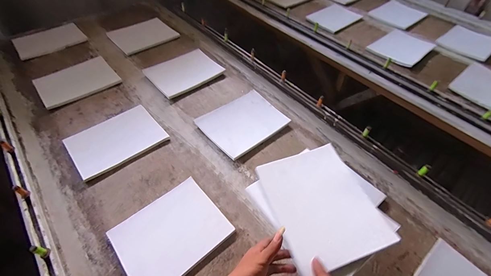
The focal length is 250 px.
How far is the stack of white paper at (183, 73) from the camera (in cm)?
103.6
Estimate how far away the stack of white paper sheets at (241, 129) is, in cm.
88.1
